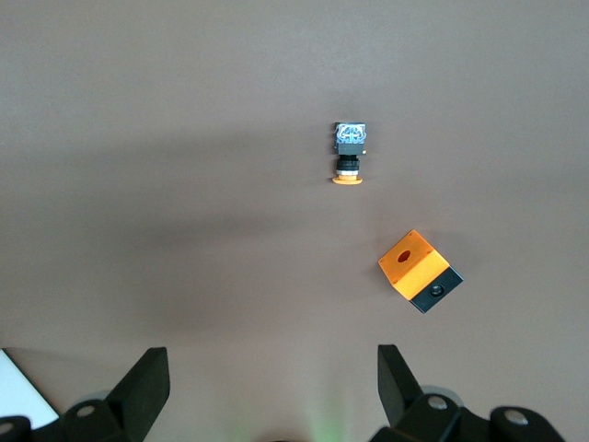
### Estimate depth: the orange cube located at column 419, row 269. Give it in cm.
45.2 centimetres

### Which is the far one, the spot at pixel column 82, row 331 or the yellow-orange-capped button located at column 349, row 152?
The spot at pixel column 82, row 331

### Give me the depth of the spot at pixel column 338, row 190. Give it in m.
0.486 metres

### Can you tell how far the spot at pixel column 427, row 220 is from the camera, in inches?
20.0 inches

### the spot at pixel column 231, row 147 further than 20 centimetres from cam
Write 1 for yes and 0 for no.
1

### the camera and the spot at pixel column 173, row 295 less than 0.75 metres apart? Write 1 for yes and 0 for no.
1

